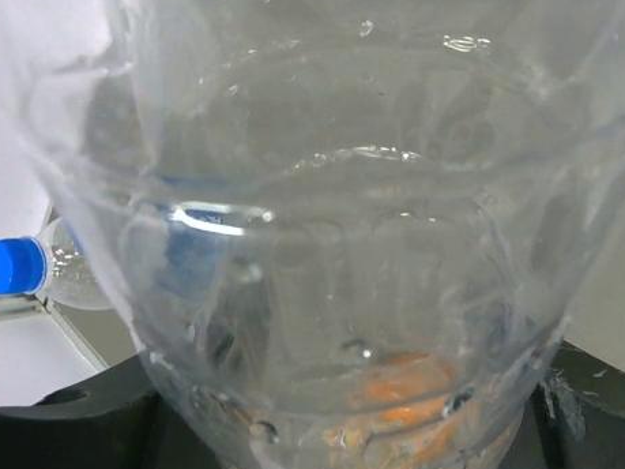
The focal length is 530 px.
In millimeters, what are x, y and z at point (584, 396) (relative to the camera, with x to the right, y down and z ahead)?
(38, 22, 70)

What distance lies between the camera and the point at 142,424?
0.076 metres

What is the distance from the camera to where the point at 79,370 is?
71.8cm

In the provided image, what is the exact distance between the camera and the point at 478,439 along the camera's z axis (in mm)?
91

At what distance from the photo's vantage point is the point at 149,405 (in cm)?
7.8

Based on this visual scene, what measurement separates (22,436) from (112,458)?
2.0 centimetres

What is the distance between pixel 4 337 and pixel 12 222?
0.148 m

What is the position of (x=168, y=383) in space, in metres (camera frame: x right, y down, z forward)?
(-0.023, 0.024, 0.087)

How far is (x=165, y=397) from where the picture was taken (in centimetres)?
8.4

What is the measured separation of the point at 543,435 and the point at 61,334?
2.573 feet

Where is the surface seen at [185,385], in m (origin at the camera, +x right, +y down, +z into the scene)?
(-0.020, 0.024, 0.089)

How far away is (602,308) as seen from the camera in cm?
33.2

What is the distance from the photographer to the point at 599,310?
33.3cm

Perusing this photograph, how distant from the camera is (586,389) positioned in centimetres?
7.3

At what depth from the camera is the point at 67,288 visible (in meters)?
0.327
